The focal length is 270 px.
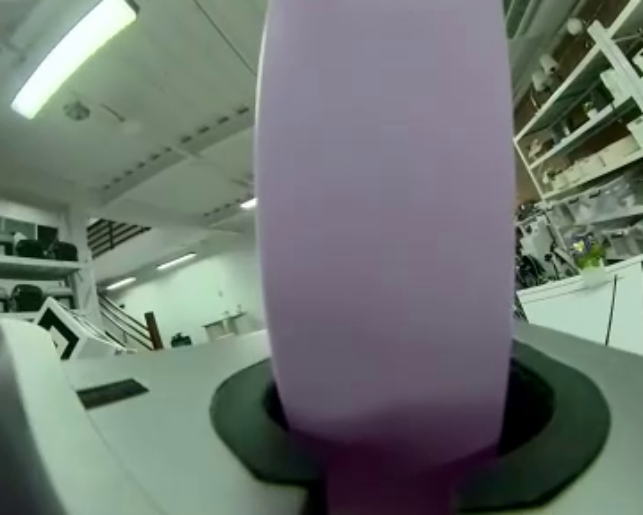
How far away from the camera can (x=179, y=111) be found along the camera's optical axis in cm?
244.8

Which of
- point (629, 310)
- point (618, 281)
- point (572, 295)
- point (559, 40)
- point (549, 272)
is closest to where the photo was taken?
point (629, 310)

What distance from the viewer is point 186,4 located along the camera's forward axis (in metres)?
1.329

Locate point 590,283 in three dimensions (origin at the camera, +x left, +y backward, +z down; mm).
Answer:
(-687, -504, 124)

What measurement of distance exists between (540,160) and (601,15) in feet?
5.845

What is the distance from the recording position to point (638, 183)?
1141 millimetres

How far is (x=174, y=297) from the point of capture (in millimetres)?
6635

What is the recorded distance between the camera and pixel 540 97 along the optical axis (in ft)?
6.519

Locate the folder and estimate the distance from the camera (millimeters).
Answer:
(381,136), 46 millimeters

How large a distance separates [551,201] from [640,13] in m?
2.491

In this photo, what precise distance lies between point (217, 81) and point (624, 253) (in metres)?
4.110

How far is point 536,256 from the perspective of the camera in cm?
288.3

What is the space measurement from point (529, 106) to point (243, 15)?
4.060 m

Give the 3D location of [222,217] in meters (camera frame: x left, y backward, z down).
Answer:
(1.944, -5.407, -0.711)

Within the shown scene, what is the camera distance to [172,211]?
4862mm

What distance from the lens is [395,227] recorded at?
4.9 centimetres

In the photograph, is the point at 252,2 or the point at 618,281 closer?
the point at 618,281

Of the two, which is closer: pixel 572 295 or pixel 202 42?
pixel 572 295
